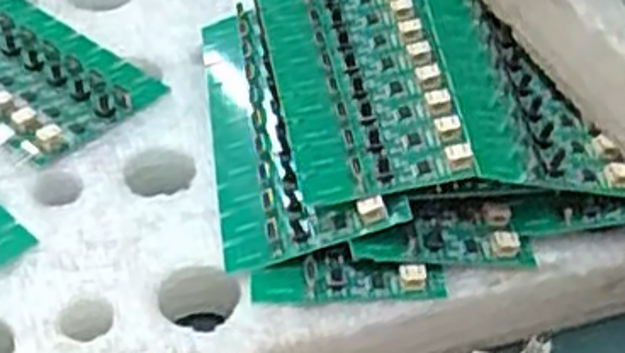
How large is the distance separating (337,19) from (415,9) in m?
0.030

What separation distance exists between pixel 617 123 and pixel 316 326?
122mm

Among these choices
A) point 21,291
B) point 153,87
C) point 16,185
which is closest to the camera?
point 21,291

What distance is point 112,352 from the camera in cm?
31.5

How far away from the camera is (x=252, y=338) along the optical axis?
32.1 cm

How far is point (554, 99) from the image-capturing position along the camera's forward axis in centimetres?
36.7

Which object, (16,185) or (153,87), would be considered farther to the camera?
(153,87)

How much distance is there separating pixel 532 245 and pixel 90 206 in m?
0.151

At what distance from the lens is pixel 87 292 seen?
1.093 ft

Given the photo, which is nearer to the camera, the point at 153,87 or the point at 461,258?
the point at 461,258

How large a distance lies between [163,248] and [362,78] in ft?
0.301

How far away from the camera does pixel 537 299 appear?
34.3 centimetres

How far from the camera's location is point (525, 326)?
34.9cm

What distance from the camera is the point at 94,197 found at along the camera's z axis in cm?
36.4

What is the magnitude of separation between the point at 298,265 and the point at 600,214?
0.337 ft

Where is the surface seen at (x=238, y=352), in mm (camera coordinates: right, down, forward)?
(-22, 54, 318)

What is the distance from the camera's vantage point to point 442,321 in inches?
13.13

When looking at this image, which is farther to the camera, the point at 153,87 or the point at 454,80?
the point at 153,87

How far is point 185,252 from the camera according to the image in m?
0.346

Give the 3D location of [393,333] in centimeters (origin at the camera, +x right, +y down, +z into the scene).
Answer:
(2.6, 5.0, 33.0)

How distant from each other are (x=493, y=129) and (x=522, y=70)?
3.8 cm

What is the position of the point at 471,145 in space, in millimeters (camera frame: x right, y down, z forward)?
(52, -10, 337)

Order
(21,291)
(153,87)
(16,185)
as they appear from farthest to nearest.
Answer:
1. (153,87)
2. (16,185)
3. (21,291)
